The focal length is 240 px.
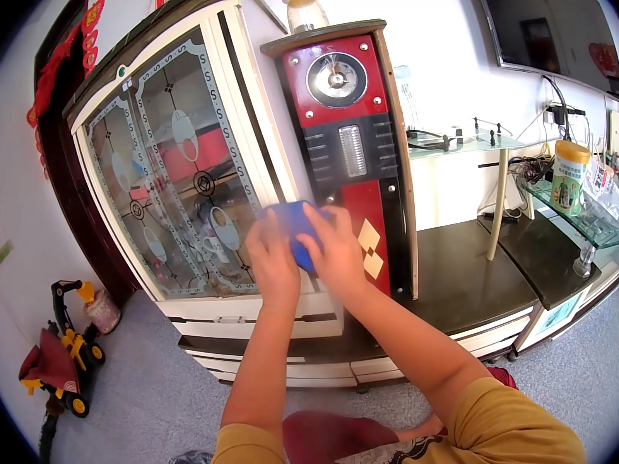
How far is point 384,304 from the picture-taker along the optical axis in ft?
1.101

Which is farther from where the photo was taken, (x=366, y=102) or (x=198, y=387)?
(x=198, y=387)

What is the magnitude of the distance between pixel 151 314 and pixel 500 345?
1994 mm

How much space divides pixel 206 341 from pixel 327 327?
400mm

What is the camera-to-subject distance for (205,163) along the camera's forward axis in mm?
559

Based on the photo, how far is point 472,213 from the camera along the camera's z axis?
0.770 meters

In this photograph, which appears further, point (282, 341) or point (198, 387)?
point (198, 387)

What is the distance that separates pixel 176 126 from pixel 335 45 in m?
0.306

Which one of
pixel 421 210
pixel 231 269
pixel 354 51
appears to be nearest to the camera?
pixel 354 51

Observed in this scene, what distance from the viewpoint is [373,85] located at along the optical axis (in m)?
0.344

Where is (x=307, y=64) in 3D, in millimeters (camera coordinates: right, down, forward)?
(-8, -286, 334)

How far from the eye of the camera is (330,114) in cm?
37.9

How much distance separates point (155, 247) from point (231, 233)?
0.740 ft

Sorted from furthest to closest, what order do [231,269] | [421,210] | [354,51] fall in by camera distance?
[421,210] → [231,269] → [354,51]

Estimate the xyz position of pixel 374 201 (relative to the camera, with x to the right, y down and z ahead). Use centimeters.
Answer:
(13.0, -6.1, 46.0)

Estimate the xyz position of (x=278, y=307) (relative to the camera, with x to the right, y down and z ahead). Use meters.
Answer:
(-0.049, 0.118, 0.361)

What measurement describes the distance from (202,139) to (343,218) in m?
0.429

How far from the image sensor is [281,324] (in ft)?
1.179

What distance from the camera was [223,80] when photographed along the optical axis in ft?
0.923

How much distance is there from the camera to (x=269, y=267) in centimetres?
35.7

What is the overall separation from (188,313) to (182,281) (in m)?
0.109

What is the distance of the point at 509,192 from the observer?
25.27 inches
